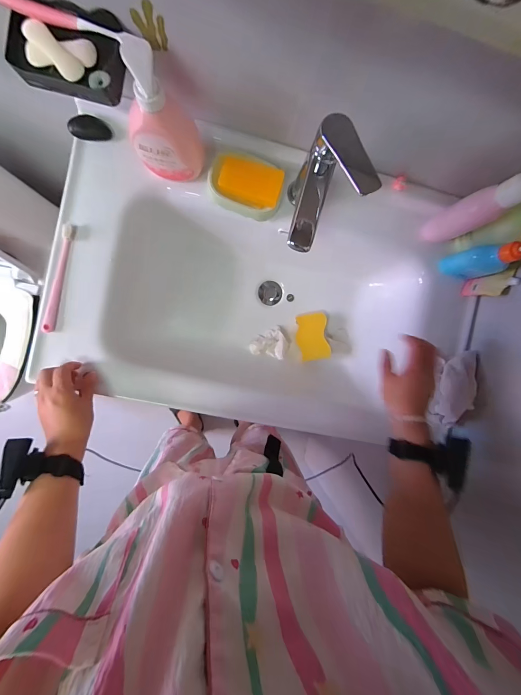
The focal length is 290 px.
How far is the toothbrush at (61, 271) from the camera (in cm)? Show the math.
Edges: (70, 224), (46, 333)
Real span across the line of sight ≈ 19.3 cm
Span in the image = √((70 - 46)² + (333 - 224)²) = 112 px
Distance = focal length · real span / span in the image = 290 · 19.3 / 112 = 50.0 cm
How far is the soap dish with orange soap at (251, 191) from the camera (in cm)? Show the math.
Edges: (208, 171), (281, 197)
Real span across the line of sight ≈ 13.5 cm
Span in the image = √((281 - 208)² + (197 - 171)²) = 77 px
Distance = focal length · real span / span in the image = 290 · 13.5 / 77 = 50.8 cm
